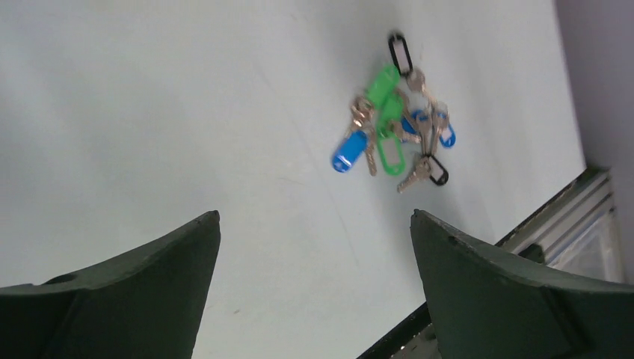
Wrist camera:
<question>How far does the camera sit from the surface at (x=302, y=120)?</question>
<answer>30.7 centimeters</answer>
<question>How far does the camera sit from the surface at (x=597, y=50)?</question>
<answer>47.7 centimeters</answer>
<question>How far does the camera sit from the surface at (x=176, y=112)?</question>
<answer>26.0 centimeters</answer>
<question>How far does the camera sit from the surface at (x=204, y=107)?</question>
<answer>26.9 centimeters</answer>
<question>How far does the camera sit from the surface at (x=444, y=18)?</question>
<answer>36.9 centimeters</answer>
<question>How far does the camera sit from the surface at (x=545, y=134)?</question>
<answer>46.8 centimeters</answer>
